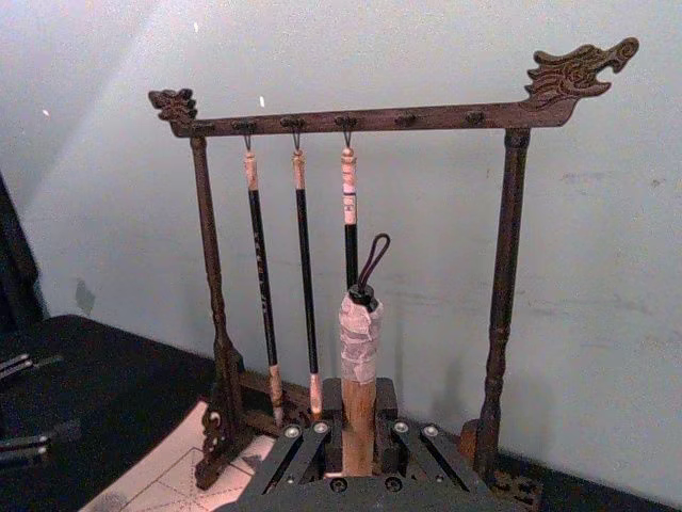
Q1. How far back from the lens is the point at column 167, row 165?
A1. 55.8 centimetres.

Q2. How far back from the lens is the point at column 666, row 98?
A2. 28.7 centimetres.

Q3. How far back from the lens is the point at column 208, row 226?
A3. 36.9 centimetres.

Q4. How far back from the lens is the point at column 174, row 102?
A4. 34.7 centimetres.

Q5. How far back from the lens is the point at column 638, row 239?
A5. 32.1 centimetres.

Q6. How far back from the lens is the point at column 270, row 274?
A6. 52.8 centimetres.

